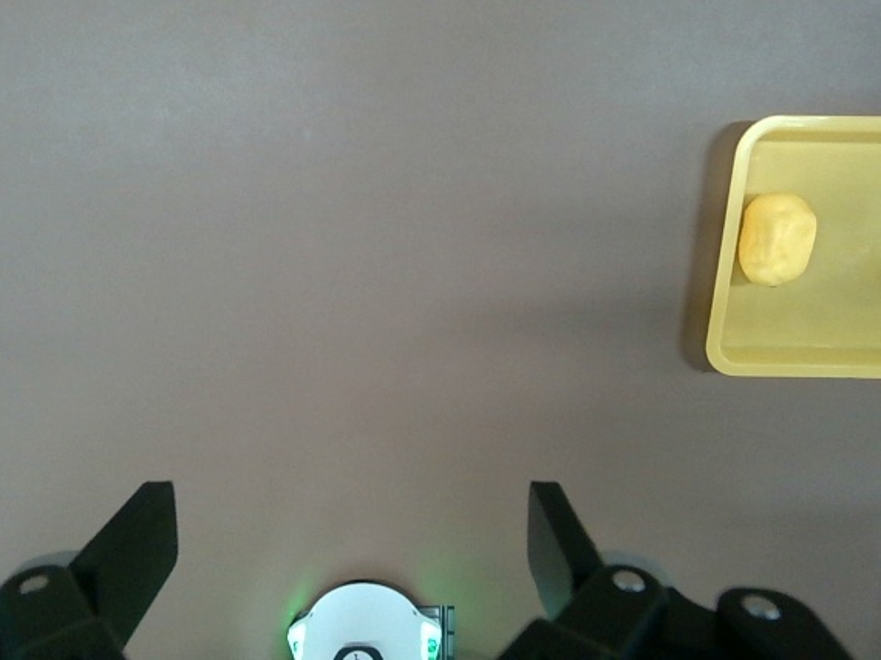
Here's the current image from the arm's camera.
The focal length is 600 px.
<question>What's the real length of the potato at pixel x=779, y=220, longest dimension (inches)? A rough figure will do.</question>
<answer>3 inches.</answer>
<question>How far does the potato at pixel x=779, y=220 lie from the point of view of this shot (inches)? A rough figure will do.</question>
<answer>Approximately 22 inches.</answer>
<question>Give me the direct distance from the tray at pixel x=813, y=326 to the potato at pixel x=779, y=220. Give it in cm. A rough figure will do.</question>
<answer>Around 14 centimetres.</answer>
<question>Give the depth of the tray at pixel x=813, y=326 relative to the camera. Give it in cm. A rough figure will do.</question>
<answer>Depth: 62 centimetres.</answer>
